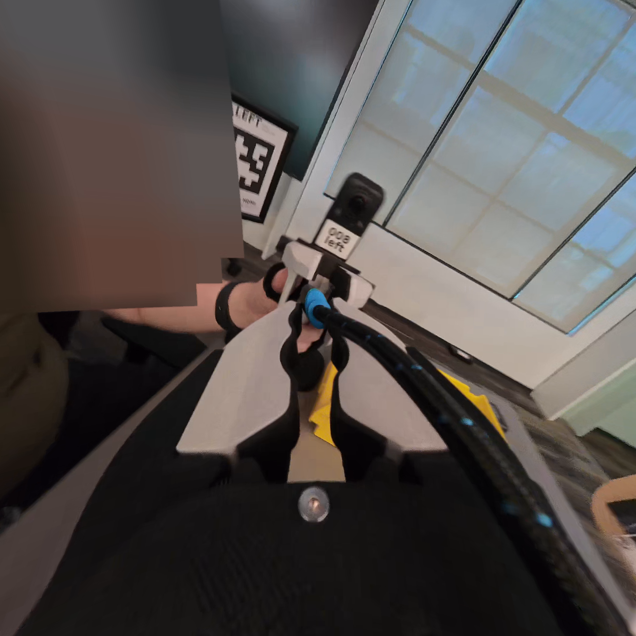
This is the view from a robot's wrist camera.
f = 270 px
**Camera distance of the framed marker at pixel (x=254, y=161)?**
2.6 ft from the camera.

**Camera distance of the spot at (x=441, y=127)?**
7.7 ft from the camera.

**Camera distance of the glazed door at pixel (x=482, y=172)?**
8.0 ft from the camera.

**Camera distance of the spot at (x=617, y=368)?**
8.0 ft from the camera.

